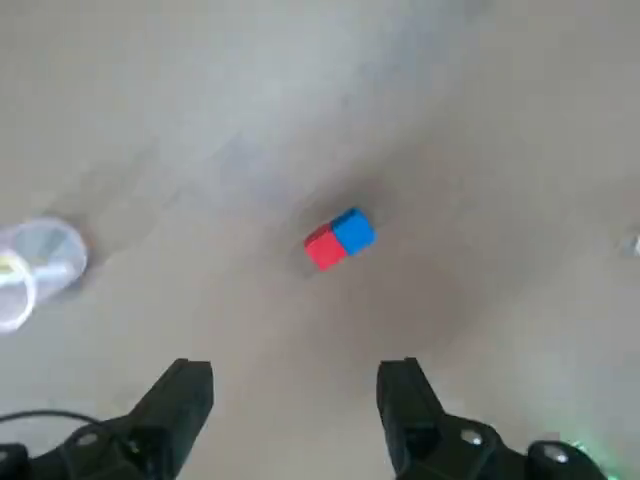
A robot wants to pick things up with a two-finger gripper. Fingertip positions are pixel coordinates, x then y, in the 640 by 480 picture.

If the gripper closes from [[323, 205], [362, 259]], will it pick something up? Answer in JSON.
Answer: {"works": true}

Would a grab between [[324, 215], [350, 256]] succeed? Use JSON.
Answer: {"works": true}

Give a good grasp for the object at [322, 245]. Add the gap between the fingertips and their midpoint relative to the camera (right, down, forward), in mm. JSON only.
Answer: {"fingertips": [[323, 205], [355, 263]], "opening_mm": 78, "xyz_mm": [19, -11, 438]}

